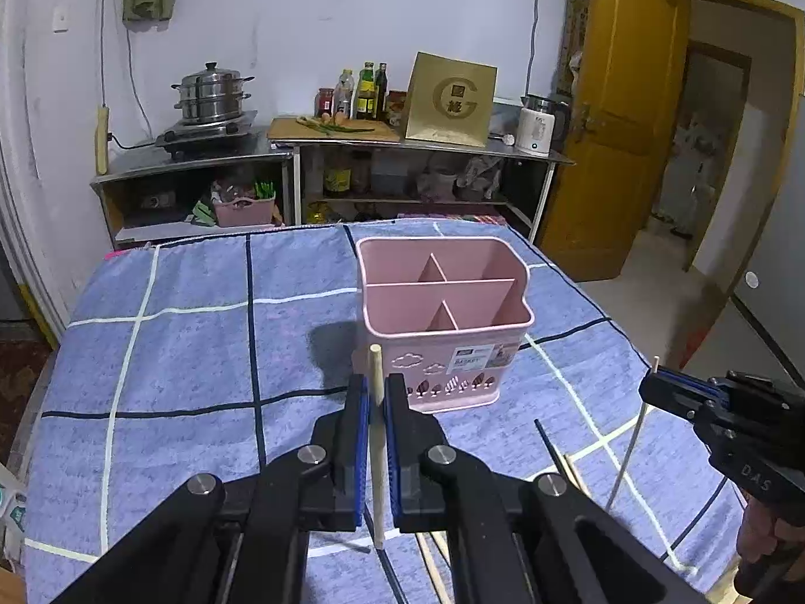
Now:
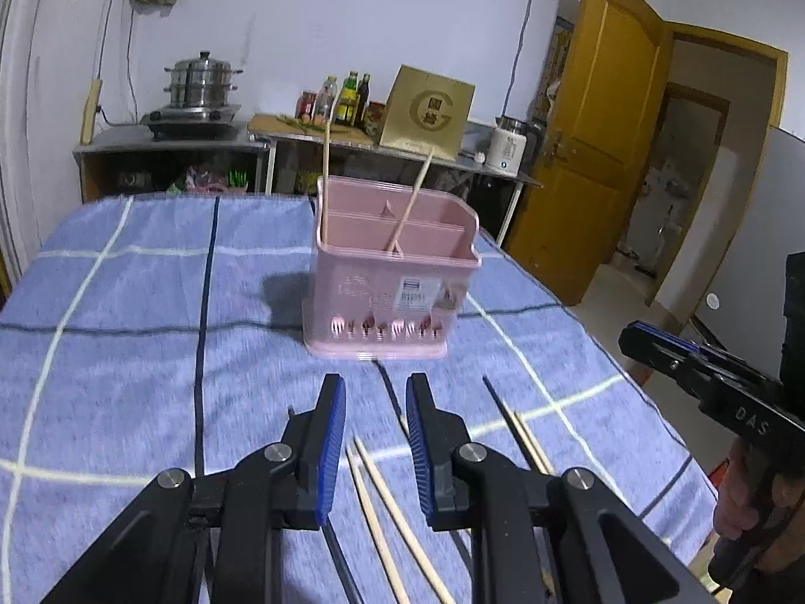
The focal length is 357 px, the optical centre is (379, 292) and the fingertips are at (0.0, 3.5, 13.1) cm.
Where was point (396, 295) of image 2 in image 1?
[450, 361]
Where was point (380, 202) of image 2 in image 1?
[423, 255]
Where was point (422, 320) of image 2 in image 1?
[475, 377]
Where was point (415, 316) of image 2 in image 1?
[469, 375]
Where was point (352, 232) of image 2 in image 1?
[400, 304]
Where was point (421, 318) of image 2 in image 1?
[474, 375]
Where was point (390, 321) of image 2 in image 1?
[444, 382]
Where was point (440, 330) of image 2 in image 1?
[493, 381]
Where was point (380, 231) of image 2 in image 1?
[428, 300]
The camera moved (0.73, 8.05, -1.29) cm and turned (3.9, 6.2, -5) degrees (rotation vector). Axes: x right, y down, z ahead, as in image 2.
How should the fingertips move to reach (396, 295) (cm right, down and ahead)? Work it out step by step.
Same point in image 1: (450, 361)
Lens distortion: small
Corrected for the turn = (450, 361) rotated by (-3.9, -6.2, 5) degrees = (404, 390)
Shift in y = 390 − 295 = 95 px
Pixels from centre = 390 − 292 = 98 px
Depth = (focal length × move down − pixels from centre × move ahead) / shift = (357 × 8.05 − 98 × (-1.29)) / 95 = (2873.85 − (-126.42)) / 95 = 3000.27 / 95 = 31.6 cm
Right of the camera = (x − centre x) × depth / focal length = (396 − 379) × 31.6 / 357 = 1.5 cm
Down from the camera = (y − centre y) × depth / focal length = (295 − 292) × 31.6 / 357 = 0.3 cm
Offset = (right, down, depth) − fingertips = (1.5, 0.3, 31.6) − (0.0, 3.5, 13.1) = (1.5, -3.2, 18.5) cm
If I closed now, would that point be between the fingertips? no
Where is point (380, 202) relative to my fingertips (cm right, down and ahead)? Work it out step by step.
Same point in image 1: (423, 255)
Lens distortion: small
Corrected for the turn = (423, 255) rotated by (-3.9, -6.2, 5) degrees = (386, 282)
Shift in y = 282 − 202 = 80 px
Pixels from centre = 282 − 292 = -10 px
Depth = (focal length × move down − pixels from centre × move ahead) / shift = (357 × 8.05 − (-10) × (-1.29)) / 80 = (2873.85 − 12.9) / 80 = 2860.95 / 80 = 35.8 cm
Right of the camera ≈ 0.1 cm
Down from the camera ≈ -9.2 cm
Offset = (right, down, depth) − fingertips = (0.1, -9.2, 35.8) − (0.0, 3.5, 13.1) = (0.1, -12.7, 22.7) cm
If I closed now, would that point be between the fingertips? no
